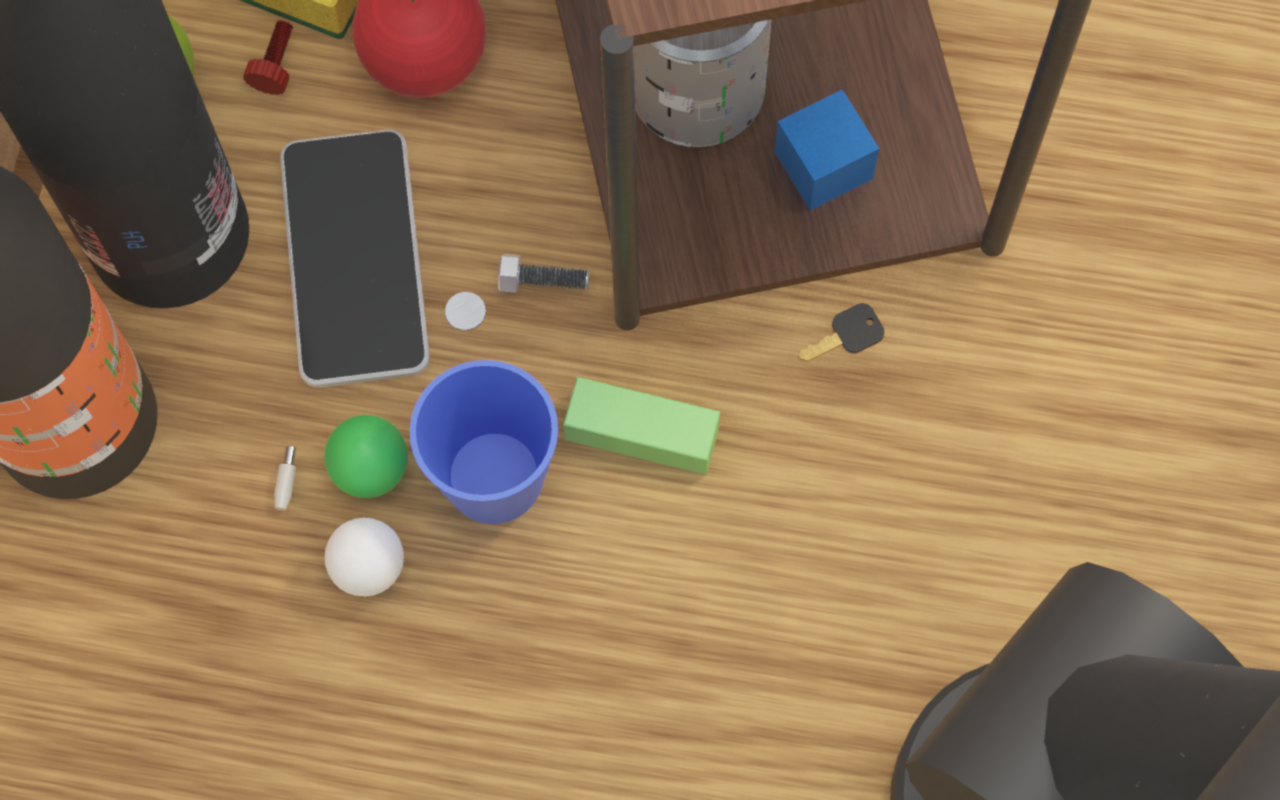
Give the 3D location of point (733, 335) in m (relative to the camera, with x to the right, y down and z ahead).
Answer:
(0.050, -0.034, 1.280)

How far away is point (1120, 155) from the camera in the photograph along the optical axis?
1.312 meters

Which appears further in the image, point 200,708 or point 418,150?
point 418,150

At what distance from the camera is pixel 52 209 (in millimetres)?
1307

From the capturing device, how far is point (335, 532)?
1215mm

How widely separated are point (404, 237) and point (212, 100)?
13.9 centimetres

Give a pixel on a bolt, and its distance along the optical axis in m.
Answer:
(537, 275), 1.277 m

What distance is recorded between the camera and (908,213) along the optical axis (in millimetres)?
1292

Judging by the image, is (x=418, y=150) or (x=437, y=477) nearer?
(x=437, y=477)

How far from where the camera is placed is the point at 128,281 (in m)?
1.255

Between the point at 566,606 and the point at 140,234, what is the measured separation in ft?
0.933

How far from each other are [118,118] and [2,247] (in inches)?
3.66

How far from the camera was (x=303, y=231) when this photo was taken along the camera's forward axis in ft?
4.241

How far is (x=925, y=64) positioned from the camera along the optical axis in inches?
51.99

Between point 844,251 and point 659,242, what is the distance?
99 millimetres

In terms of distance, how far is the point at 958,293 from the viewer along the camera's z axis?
1.287 meters

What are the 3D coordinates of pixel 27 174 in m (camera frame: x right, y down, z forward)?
(-0.539, -0.199, 2.120)

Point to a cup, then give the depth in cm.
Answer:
[485, 438], 125.9 cm

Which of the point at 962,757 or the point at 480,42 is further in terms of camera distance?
the point at 480,42
